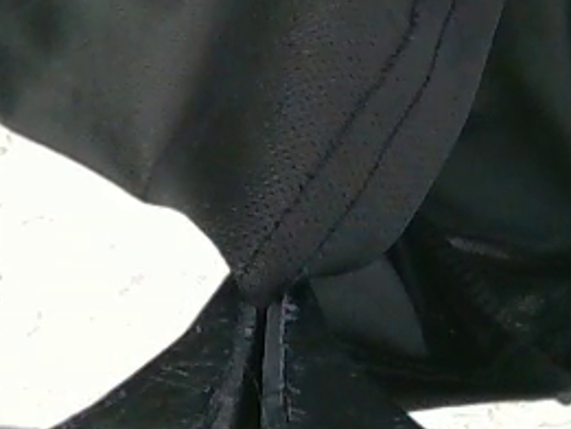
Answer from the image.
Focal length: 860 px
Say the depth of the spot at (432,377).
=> about 22.0 cm
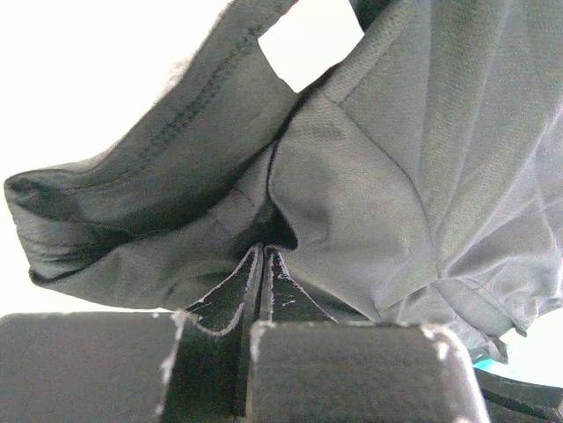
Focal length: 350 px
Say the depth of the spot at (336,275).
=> about 19.9 cm
